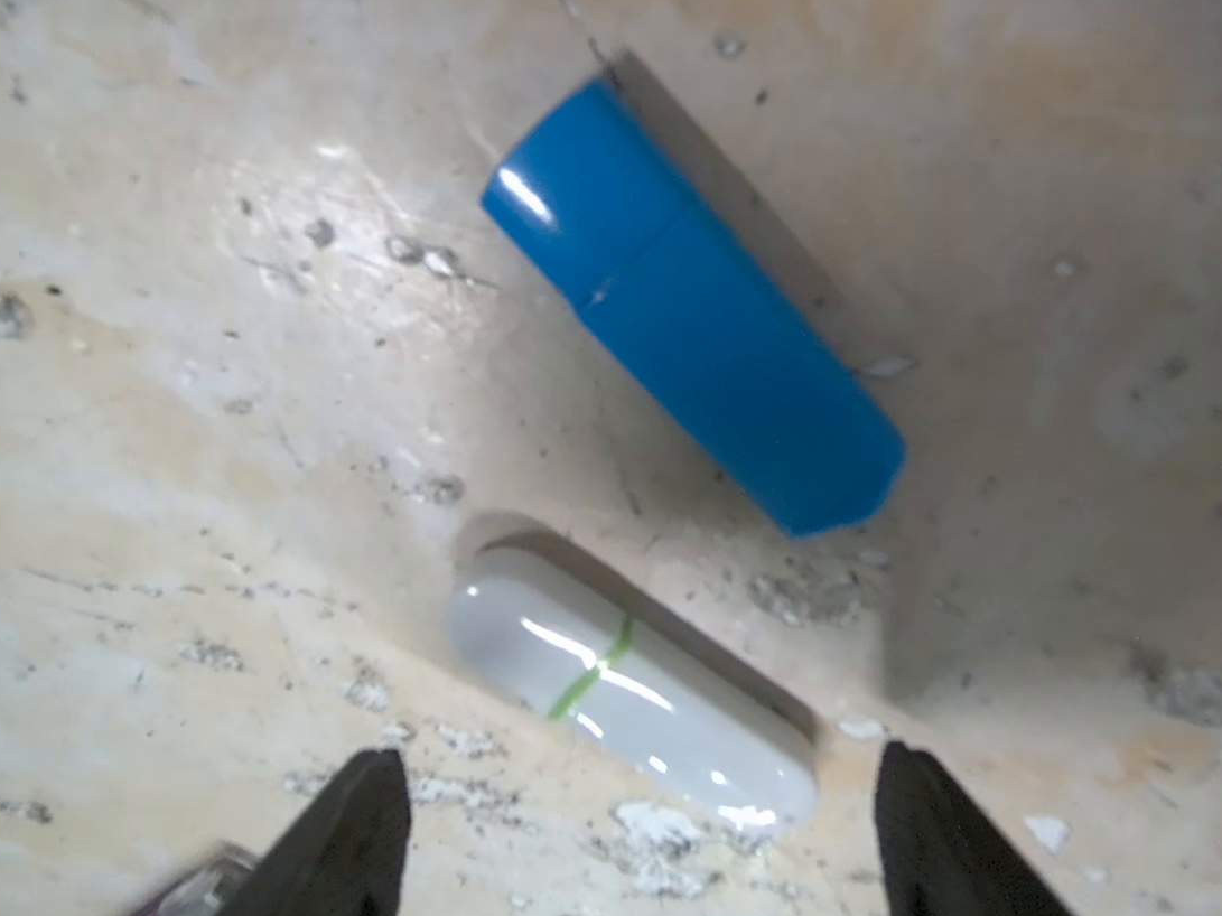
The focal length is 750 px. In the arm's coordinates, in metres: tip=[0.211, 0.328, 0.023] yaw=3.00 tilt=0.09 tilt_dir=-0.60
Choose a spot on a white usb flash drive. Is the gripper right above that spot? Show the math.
White usb flash drive: pixel (627, 679)
Where the gripper would land: (616, 743)
Gap right in the image ≈ 0.001 m
Gap up in the image ≈ 0.011 m
Image right, in the arm's axes = (cos(yaw), sin(yaw)) = (cos(3.00), sin(3.00)) = (-0.990, 0.141)
Image up, in the arm's axes = (-sin(yaw), cos(yaw)) = (-0.141, -0.990)
Move = gap right · image right + gap up · image up = 0.001 · (-0.990, 0.141) + 0.011 · (-0.141, -0.990) = (-0.003, -0.011) m
New position = tip + move = (0.211, 0.328) + (-0.003, -0.011) = (0.208, 0.317) m
Distance to move = √((-0.003)² + (-0.011)²) = 0.011 m
Lined up (within 0.02 m)? 0.011 < 0.02, so yes
